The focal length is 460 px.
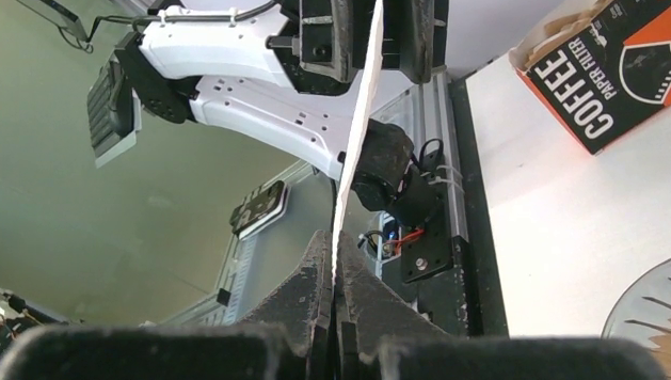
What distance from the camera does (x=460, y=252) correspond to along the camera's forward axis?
1.704ft

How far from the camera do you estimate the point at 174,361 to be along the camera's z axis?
0.106 feet

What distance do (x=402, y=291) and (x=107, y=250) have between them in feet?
3.625

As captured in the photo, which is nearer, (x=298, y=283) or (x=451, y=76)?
(x=298, y=283)

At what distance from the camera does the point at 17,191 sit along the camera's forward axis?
4.021 feet

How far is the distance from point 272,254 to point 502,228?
18.86 inches

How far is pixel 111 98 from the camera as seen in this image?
0.771 meters

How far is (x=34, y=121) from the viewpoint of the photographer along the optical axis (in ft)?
3.509

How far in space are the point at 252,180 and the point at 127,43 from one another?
2.179 feet

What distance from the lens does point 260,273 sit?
0.854 meters

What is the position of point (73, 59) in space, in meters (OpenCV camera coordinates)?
(-0.546, -0.272, 0.951)

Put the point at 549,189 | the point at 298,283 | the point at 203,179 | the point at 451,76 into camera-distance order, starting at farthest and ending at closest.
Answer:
1. the point at 203,179
2. the point at 451,76
3. the point at 549,189
4. the point at 298,283

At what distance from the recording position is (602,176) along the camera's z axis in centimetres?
44.8

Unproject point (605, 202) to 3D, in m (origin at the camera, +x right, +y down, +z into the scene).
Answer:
(0.255, 0.012, 0.429)

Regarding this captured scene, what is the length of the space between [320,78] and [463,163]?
0.982 ft

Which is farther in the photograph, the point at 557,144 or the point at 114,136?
the point at 114,136

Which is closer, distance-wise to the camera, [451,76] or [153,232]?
[451,76]

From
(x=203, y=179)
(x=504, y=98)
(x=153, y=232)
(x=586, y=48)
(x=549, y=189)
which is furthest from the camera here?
(x=153, y=232)

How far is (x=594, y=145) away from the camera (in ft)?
1.511

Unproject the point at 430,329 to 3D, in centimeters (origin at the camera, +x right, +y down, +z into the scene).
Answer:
(1.5, 2.2, 7.3)

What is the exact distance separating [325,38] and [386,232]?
1.429ft

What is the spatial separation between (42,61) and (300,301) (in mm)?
1106

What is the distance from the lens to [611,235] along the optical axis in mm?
407
